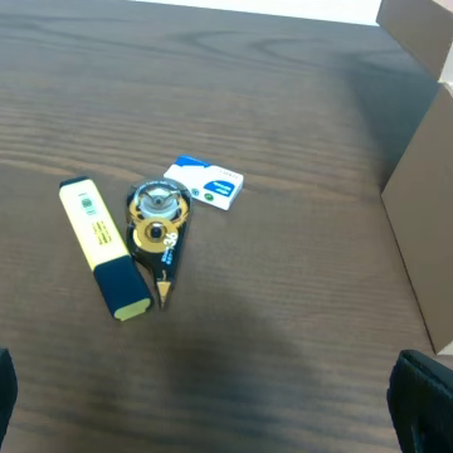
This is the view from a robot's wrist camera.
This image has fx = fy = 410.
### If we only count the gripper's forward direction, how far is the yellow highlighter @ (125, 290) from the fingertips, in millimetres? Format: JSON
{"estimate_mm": 125}

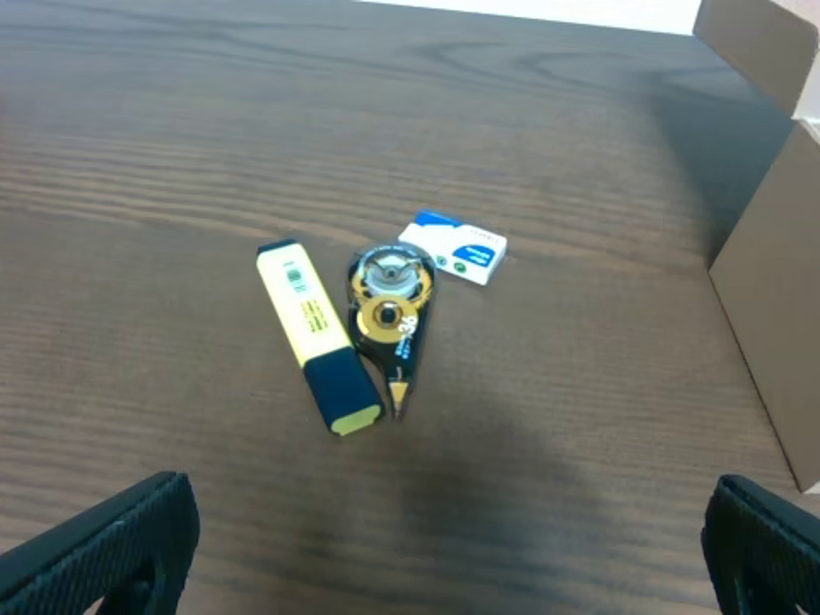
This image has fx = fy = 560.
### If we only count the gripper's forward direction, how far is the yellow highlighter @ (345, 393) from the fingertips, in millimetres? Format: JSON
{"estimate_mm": 125}

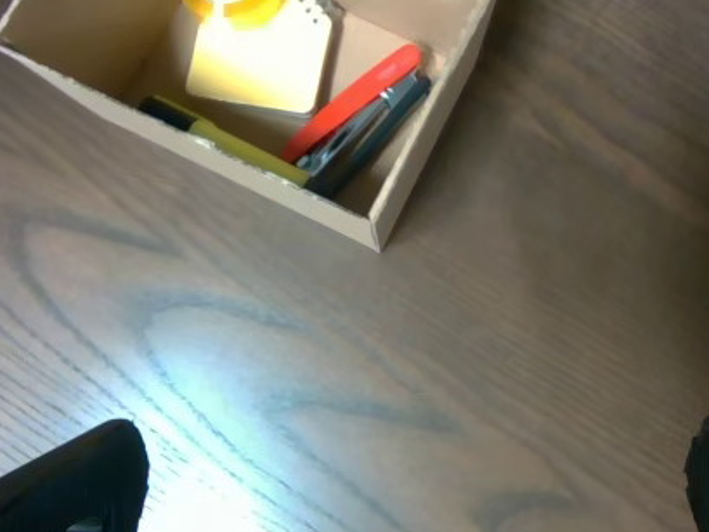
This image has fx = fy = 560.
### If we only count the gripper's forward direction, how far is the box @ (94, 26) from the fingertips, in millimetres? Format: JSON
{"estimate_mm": 247}

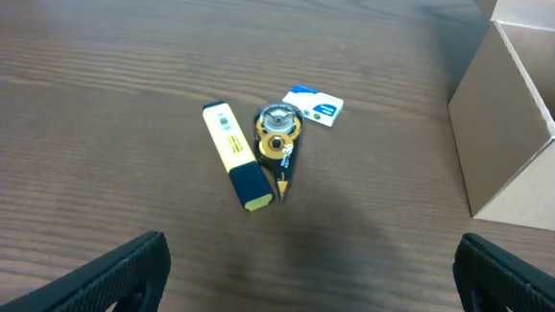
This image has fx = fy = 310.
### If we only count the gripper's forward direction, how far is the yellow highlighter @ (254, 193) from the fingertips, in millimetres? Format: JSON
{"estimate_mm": 121}

